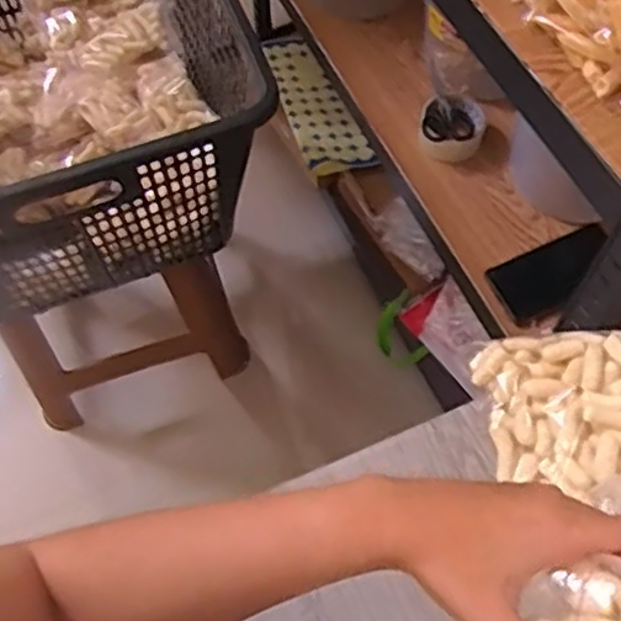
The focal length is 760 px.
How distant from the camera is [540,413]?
0.560 m

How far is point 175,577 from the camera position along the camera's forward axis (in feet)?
1.286

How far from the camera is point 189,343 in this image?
1.350 m

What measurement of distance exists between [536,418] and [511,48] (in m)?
0.306

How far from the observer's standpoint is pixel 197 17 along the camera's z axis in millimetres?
934

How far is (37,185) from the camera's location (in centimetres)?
65.1

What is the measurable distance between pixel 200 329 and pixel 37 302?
43.7 cm

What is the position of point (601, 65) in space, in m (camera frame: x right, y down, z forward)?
(0.234, -0.196, 0.590)

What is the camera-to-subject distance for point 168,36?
0.979 meters

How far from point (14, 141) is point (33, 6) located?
21.5 centimetres

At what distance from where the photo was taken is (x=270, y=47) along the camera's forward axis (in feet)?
4.906

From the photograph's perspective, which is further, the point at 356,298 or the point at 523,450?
the point at 356,298

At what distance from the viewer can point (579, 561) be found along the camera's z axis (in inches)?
15.29

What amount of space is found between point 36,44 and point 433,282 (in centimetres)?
72.3

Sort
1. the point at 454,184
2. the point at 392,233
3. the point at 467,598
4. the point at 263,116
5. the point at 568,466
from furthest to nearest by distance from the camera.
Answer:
the point at 392,233, the point at 454,184, the point at 263,116, the point at 568,466, the point at 467,598

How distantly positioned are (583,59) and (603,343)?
8.95 inches

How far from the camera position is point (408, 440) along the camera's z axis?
22.93 inches

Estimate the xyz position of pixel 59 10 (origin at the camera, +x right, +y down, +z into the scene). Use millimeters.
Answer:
(-361, -430, 1043)

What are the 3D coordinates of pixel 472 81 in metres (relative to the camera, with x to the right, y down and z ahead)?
(0.236, -0.333, 1.075)

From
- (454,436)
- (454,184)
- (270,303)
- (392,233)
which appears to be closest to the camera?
(454,436)

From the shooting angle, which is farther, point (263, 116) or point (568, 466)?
point (263, 116)

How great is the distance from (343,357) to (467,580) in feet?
4.308

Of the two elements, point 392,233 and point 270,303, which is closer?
point 392,233
